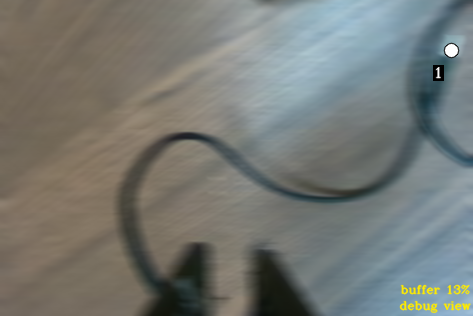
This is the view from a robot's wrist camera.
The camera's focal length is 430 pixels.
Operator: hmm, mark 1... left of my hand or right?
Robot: Right
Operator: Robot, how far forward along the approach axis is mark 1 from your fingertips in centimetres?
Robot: 18.7cm
